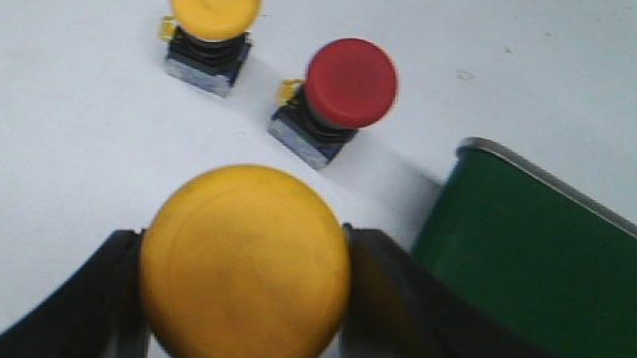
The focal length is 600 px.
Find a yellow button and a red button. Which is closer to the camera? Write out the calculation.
Yellow button: pixel (246, 256), depth ≈ 10.8 cm
Red button: pixel (349, 80), depth ≈ 24.3 cm
Compare the depths: 10.8 < 24.3
Closer to the camera: yellow button
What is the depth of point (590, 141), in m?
0.33
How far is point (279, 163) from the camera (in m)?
0.31
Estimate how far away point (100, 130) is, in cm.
30.5
